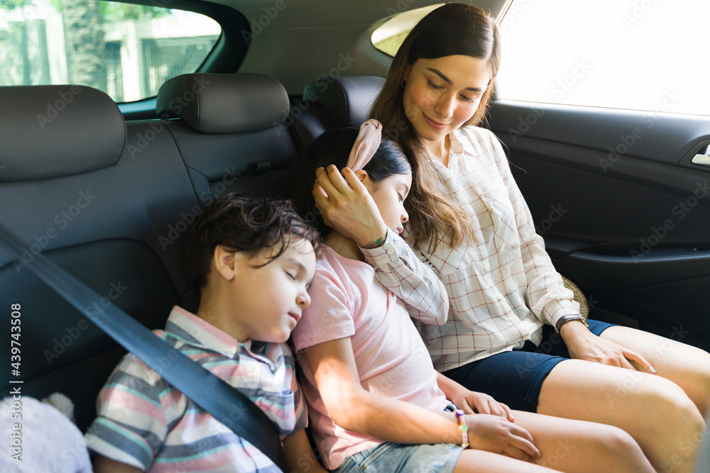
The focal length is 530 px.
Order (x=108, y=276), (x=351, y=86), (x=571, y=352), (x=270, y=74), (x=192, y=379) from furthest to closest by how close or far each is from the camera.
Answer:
(x=270, y=74), (x=351, y=86), (x=571, y=352), (x=108, y=276), (x=192, y=379)

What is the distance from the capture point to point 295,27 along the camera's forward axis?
2.07m

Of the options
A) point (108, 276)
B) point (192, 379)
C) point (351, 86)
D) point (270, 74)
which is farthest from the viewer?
point (270, 74)

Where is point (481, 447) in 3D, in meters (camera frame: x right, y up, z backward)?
(0.24, -0.40, -1.02)

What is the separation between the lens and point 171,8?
204cm

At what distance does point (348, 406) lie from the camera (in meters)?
0.96

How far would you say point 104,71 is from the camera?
2.04 meters

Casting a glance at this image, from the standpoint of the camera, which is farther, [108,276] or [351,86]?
[351,86]

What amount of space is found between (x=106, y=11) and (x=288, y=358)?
158 cm

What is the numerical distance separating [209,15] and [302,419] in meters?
1.70

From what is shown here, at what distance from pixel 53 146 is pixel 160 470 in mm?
632

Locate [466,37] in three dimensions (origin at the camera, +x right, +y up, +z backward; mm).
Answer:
(273, 488, -1310)

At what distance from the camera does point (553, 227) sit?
1.97 meters

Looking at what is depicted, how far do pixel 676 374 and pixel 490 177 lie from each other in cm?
67

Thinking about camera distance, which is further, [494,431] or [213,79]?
[213,79]

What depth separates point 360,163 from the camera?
1.10m

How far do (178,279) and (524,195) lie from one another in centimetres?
138

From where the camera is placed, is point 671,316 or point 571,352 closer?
point 571,352

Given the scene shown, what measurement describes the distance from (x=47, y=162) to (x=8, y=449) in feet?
1.76

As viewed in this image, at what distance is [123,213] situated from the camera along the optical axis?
3.72 ft

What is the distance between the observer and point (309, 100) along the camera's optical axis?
1801 millimetres

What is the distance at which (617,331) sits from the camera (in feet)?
4.55

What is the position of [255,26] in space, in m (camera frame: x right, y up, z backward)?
(-0.40, 0.84, -2.14)
